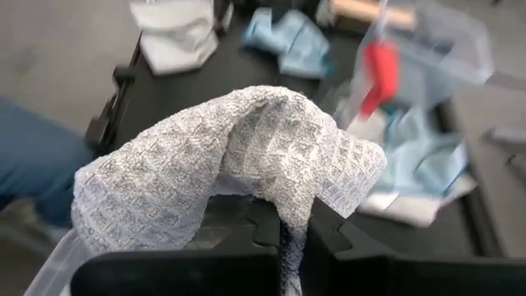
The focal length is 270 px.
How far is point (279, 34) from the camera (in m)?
0.608
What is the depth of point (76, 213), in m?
0.108
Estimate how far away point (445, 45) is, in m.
0.664
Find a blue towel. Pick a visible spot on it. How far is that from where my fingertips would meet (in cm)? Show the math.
Where the fingertips would meet: pixel (290, 195), depth ≈ 10.9 cm
Blue towel: pixel (292, 39), depth ≈ 62.1 cm
Ahead = object depth − fingertip depth = 62.1 − 10.9 = 51.2 cm
Right of the fingertips ≈ 5.6 cm
Down from the fingertips ≈ -27.6 cm
Total distance = √(ahead² + right² + down²) = √(51.2² + 5.6² + (-27.6)²) = 58.4 cm
